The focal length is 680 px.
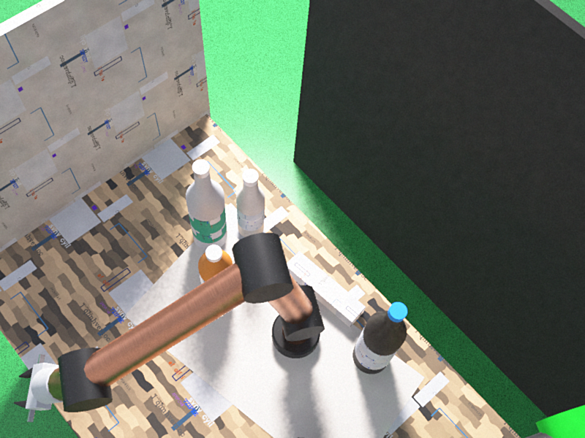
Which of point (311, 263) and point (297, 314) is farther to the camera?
point (311, 263)

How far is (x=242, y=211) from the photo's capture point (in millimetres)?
1402

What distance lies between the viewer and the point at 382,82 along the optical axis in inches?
63.25

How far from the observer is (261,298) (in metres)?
1.021

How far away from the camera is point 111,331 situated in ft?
4.616

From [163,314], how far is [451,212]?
0.917m

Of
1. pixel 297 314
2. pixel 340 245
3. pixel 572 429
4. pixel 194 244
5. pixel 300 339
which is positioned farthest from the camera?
pixel 340 245

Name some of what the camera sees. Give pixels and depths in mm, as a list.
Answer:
- bottle [380, 339]: 1213 mm
- box [325, 289]: 1429 mm

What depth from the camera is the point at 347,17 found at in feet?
5.117

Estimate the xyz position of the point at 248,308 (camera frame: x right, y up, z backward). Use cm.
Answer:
(-9.2, -19.0, -144.2)

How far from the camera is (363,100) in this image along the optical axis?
1.726 metres

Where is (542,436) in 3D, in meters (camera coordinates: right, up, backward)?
(0.270, -0.236, -0.737)

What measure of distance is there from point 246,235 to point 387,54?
51.4 cm

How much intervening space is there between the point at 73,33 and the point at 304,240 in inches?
25.65

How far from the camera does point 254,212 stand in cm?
139.6

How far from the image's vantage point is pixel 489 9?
47.45 inches

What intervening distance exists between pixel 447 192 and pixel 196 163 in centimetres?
70.7

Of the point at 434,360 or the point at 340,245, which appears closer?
the point at 434,360
